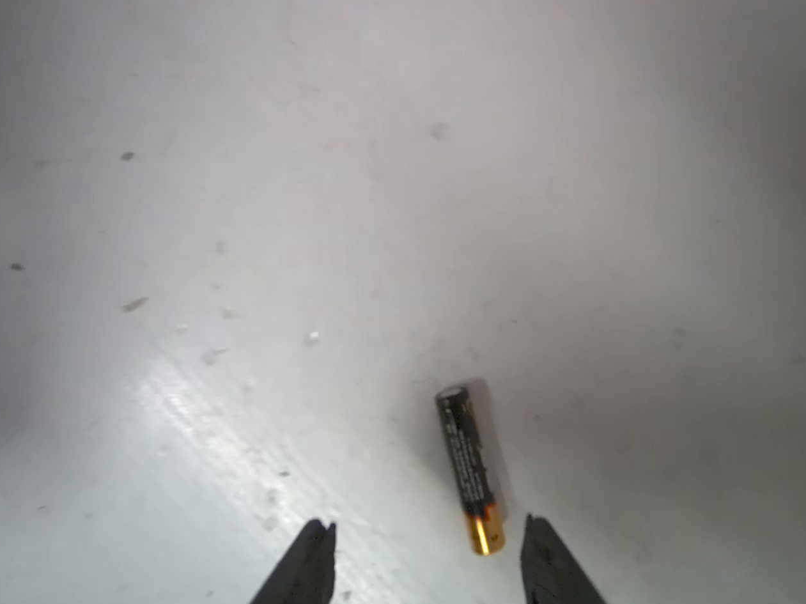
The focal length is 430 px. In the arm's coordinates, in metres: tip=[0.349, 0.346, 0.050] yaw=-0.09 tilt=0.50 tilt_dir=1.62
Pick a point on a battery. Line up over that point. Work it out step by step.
Battery: pixel (457, 419)
Where the gripper would land: (433, 475)
Error right in the picture ≈ 0.008 m
Error up in the picture ≈ 0.017 m
Picture right, in the arm's axes = (cos(yaw), sin(yaw)) = (cos(-0.09), sin(-0.09)) = (0.996, -0.090)
Picture up, in the arm's axes = (-sin(yaw), cos(yaw)) = (0.090, 0.996)
Move = error right * picture right + error up * picture up = 0.008 * (0.996, -0.090) + 0.017 * (0.090, 0.996) = (0.009, 0.016) m
New position = tip + move = (0.349, 0.346) + (0.009, 0.016) = (0.358, 0.362) m
Distance to move = sqrt(0.009^2 + 0.016^2) = 0.018 m
Lined up before the move (within 0.02 m)? 0.018 < 0.02, so yes
